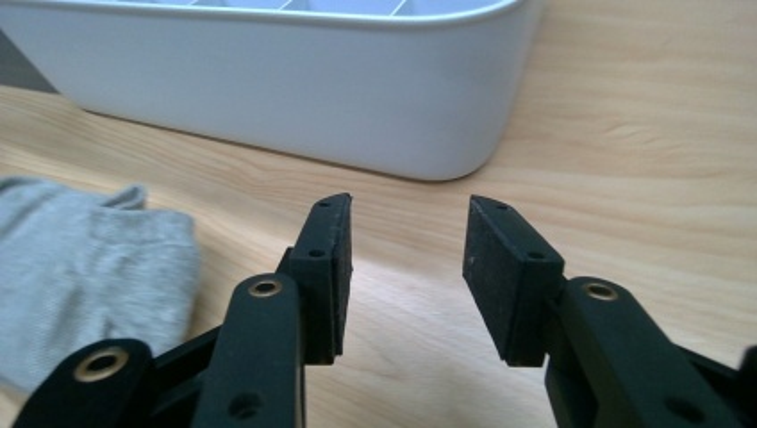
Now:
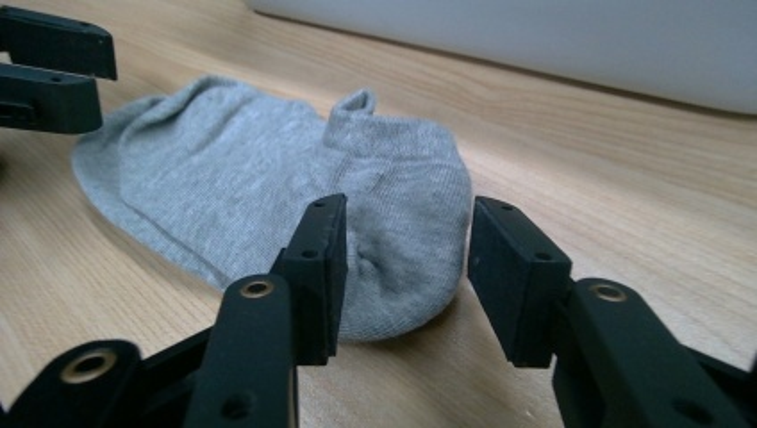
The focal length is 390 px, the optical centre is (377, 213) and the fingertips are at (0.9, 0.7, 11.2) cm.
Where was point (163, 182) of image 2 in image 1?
out of view
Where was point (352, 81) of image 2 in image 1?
[157, 170]
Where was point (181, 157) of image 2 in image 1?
out of view
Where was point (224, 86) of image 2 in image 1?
[25, 185]
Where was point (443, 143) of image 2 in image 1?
[177, 227]
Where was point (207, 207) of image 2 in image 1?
out of view
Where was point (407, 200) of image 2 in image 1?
[145, 276]
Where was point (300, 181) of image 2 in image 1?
[57, 269]
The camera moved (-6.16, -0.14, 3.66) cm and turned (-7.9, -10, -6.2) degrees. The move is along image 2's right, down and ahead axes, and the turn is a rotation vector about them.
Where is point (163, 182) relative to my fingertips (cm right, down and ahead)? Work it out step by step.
Same point in image 1: out of view, so can't triangulate
Depth by eye ≈ 15.6 cm
Right of the camera = (x − centre x) × depth ÷ focal length = (163 − 377) × 15.6 ÷ 390 = -8.6 cm
Down from the camera = (y − centre y) × depth ÷ focal length = (182 − 213) × 15.6 ÷ 390 = -1.2 cm
Offset = (right, down, depth) − fingertips = (-8.6, -1.2, 15.6) − (0.9, 0.7, 11.2) = (-9.5, -1.9, 4.4) cm
Between the fingers? no
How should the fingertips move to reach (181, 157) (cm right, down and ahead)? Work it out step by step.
Same point in image 1: out of view, so can't triangulate
Depth by eye ≈ 16.4 cm
Right of the camera = (x − centre x) × depth ÷ focal length = (181 − 377) × 16.4 ÷ 390 = -8.2 cm
Down from the camera = (y − centre y) × depth ÷ focal length = (157 − 213) × 16.4 ÷ 390 = -2.4 cm
Offset = (right, down, depth) − fingertips = (-8.2, -2.4, 16.4) − (0.9, 0.7, 11.2) = (-9.1, -3.1, 5.2) cm
Between the fingers? no
